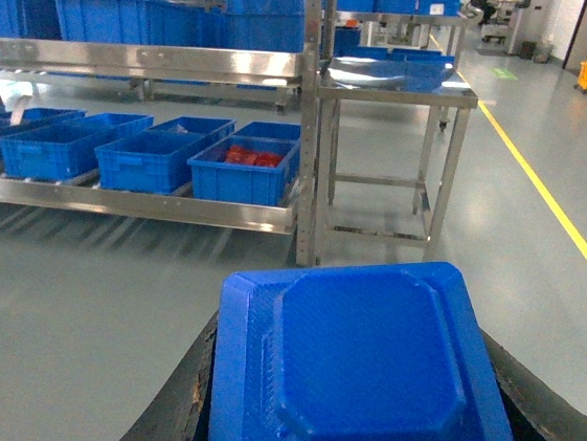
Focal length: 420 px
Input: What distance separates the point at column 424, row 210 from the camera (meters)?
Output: 1.988 m.
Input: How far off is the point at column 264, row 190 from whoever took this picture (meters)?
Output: 1.567 m.
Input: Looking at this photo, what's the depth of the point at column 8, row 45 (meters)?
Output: 1.414 m.
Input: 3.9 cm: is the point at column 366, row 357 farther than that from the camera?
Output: Yep.
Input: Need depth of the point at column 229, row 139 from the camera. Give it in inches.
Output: 77.4 in.
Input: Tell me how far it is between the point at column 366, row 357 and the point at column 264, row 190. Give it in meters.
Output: 1.513 m.
